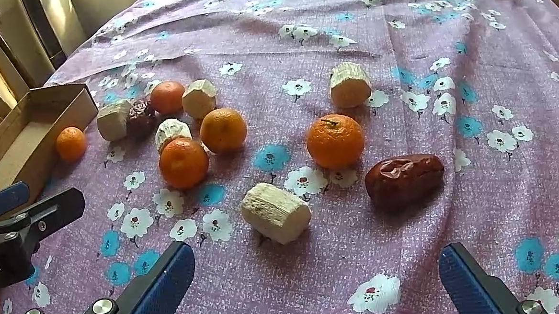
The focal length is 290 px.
Query: To reach the mandarin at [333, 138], which vertical direction in the picture must the pale sugarcane chunk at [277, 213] travel?
Result: up
Query: Is the width of the pale sugarcane chunk over 8cm? Write 1 for yes and 0 for no.
Result: 0
Query: Quick one: the mandarin wider than 2cm? Write 1 for yes and 0 for no.
Result: 1
